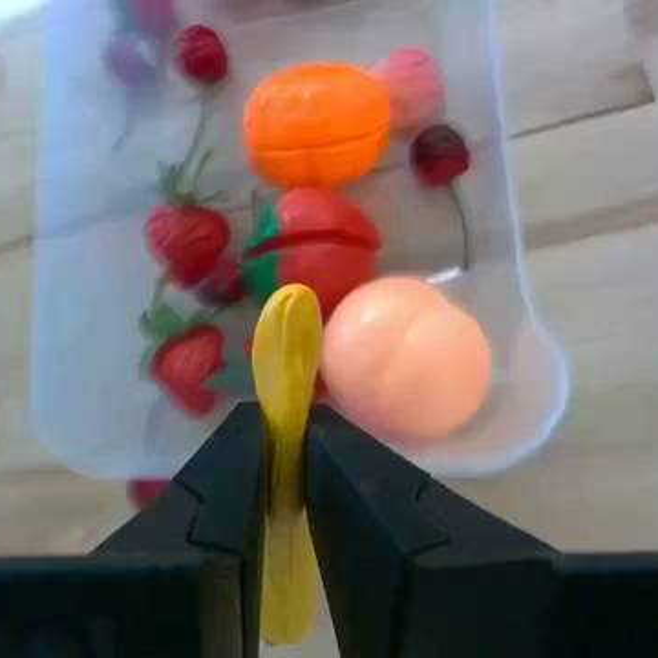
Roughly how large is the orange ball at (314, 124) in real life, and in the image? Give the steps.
Actual size ≈ 5.0 cm
Edge pixels: (243, 127), (389, 121)
Size in the image = √((389 - 243)² + (127 - 121)²) = 146 px
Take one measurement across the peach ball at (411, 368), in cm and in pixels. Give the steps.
Actual size ≈ 5.1 cm
Edge pixels: (337, 310), (472, 416)
Size in the image = √((472 - 337)² + (416 - 310)²) = 172 px
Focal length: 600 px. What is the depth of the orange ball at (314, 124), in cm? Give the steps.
Distance from the camera = focal length · actual size / size in the image = 600 · 5.0 / 146 = 20.5 cm
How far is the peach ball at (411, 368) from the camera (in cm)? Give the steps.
Distance from the camera = focal length · actual size / size in the image = 600 · 5.1 / 172 = 17.8 cm
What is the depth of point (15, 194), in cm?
28.0
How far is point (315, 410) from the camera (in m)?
0.102
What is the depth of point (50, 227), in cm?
27.2
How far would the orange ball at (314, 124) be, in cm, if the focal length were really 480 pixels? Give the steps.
Distance from the camera = focal length · actual size / size in the image = 480 · 5.0 / 146 = 16.4 cm
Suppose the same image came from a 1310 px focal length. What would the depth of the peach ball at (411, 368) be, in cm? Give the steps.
Distance from the camera = focal length · actual size / size in the image = 1310 · 5.1 / 172 = 38.8 cm
